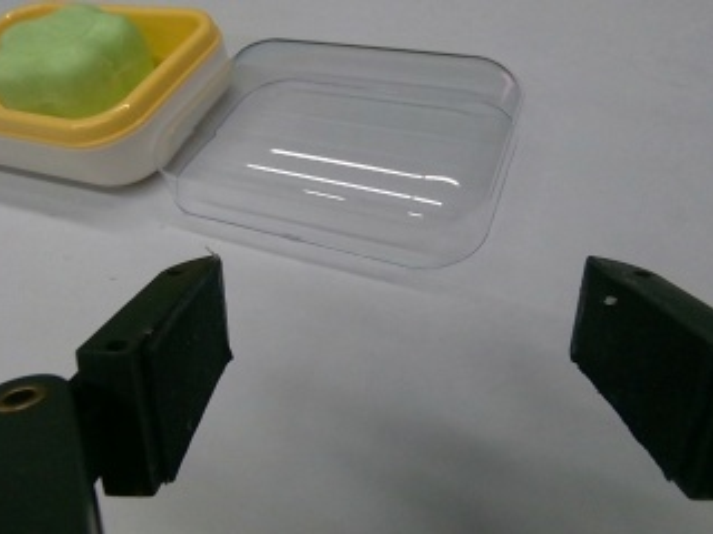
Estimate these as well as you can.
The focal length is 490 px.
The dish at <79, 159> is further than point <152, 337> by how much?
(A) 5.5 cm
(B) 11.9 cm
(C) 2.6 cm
B
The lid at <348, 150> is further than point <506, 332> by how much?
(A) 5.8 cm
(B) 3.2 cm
A
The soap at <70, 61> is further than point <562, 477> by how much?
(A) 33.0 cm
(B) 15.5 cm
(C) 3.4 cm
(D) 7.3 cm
D
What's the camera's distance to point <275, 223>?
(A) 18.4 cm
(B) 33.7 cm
A
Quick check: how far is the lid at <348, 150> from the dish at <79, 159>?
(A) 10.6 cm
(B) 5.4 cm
A
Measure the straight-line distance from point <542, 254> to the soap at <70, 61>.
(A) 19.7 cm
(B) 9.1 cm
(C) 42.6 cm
A
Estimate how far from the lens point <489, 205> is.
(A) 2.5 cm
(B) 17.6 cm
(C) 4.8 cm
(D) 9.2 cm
B
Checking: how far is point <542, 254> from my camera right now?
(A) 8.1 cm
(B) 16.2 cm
B
